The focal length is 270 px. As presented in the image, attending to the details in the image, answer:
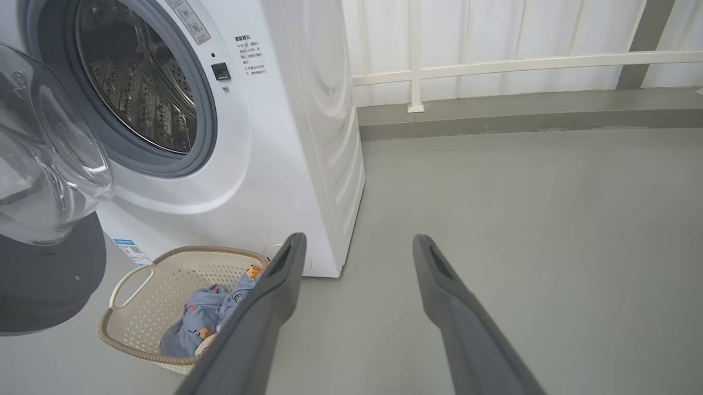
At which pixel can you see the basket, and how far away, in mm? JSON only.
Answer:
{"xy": [130, 278], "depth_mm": 525}

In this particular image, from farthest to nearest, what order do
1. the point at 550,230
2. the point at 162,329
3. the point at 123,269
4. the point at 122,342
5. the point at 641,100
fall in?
the point at 641,100 > the point at 123,269 > the point at 550,230 > the point at 162,329 > the point at 122,342

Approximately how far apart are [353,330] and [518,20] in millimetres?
1155

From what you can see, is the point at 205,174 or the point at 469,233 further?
the point at 469,233

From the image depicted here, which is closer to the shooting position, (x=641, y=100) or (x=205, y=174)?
(x=205, y=174)

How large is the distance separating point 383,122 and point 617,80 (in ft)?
3.191

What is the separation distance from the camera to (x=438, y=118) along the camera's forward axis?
1.109 metres

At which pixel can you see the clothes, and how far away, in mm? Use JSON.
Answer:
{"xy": [200, 321], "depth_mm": 520}

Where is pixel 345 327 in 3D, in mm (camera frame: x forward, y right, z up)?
(530, -12, -258)

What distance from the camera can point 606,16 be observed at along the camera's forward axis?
2.899 ft

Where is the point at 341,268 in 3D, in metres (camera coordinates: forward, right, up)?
(0.617, -0.021, -0.165)

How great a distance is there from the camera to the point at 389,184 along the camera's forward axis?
0.908 meters

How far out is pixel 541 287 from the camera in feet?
1.733

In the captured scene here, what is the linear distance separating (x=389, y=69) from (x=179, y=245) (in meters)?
1.000

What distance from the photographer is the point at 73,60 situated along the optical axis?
0.457 m

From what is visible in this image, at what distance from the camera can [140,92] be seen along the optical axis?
1.947ft

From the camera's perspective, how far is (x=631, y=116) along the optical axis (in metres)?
0.923

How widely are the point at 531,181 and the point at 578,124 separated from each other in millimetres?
423

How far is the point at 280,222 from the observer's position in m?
0.523
